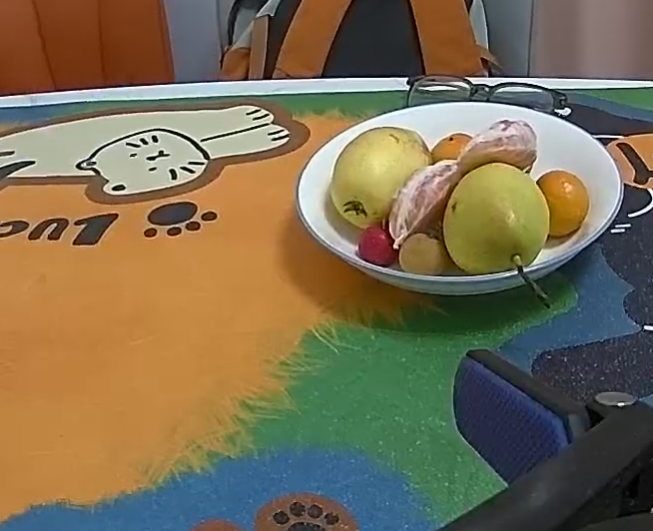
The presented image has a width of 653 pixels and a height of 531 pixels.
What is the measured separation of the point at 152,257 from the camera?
0.498 m

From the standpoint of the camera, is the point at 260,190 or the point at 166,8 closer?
the point at 260,190

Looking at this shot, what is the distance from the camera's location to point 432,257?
0.422 metres

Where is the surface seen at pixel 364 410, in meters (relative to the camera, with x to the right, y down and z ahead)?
(0.020, 0.073, 0.371)

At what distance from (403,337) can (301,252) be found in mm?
107

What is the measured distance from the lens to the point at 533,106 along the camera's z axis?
59.2cm

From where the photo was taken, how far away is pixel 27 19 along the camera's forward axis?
1.196 meters

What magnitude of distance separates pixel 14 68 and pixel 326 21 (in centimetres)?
64.0

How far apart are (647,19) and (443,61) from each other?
1.022m

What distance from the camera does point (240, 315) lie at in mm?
440

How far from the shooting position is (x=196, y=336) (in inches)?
16.85

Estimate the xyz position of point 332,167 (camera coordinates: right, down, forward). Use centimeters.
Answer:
(0.4, -6.1, 46.4)

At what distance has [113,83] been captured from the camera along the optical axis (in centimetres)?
124.2

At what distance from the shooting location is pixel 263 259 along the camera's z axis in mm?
482

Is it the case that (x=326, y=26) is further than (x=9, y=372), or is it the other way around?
(x=326, y=26)

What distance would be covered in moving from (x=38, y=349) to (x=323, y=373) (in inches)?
6.94

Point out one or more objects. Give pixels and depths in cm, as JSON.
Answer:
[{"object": "orange-strapped backpack", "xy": [376, 15], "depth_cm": 89.2}, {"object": "peeled mandarin", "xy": [431, 195], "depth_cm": 42.5}, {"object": "orange padded chair", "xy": [32, 5], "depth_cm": 119.4}, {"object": "white bowl", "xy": [606, 165], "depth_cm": 45.3}, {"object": "counter", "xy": [92, 314], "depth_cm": 45.3}, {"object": "firm yellow pear", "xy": [496, 220], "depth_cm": 38.8}]

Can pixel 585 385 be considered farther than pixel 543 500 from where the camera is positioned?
Yes
